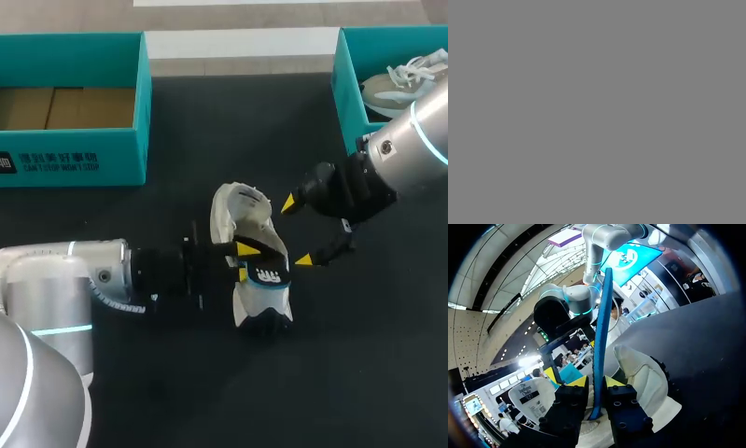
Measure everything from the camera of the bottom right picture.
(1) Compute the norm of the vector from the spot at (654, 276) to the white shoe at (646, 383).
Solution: Close to 194.8 cm.
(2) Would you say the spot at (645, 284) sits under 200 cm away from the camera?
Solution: No.
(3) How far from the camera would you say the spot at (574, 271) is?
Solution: It's about 501.2 cm away.
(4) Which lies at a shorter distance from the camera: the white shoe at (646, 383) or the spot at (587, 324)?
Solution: Should be the white shoe at (646, 383).
